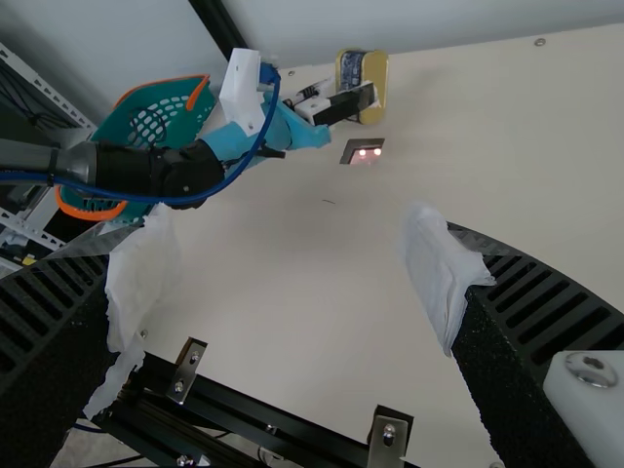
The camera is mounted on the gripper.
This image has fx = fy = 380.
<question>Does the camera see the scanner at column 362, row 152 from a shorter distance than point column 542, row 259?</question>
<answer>no</answer>
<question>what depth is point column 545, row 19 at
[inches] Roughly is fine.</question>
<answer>23 in</answer>
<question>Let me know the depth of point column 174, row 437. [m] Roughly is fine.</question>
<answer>0.48 m</answer>
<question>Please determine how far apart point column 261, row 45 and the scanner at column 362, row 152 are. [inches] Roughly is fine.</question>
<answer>16 in</answer>
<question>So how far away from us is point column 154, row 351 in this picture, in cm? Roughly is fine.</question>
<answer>55 cm</answer>
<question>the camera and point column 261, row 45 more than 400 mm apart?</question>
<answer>yes</answer>
